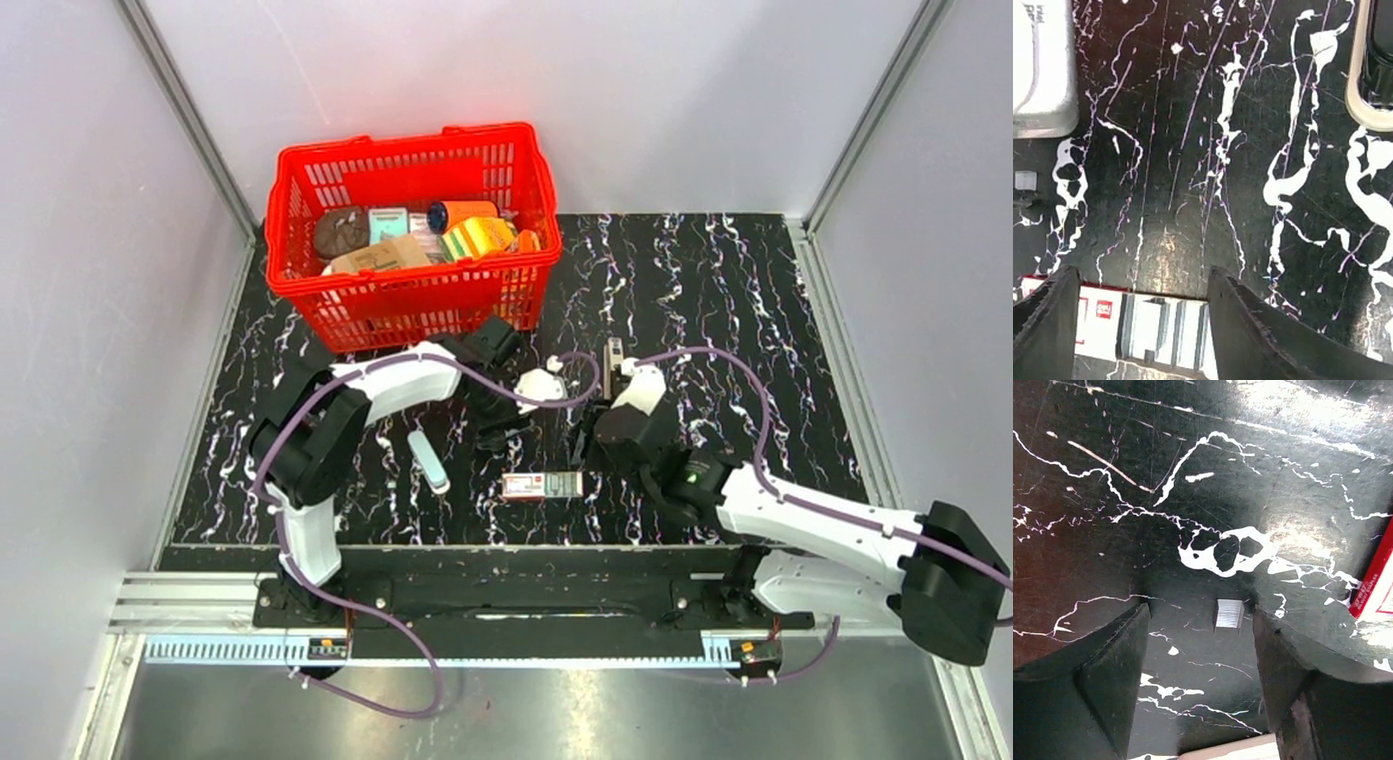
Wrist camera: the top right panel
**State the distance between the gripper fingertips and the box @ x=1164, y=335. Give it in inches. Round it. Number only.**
4

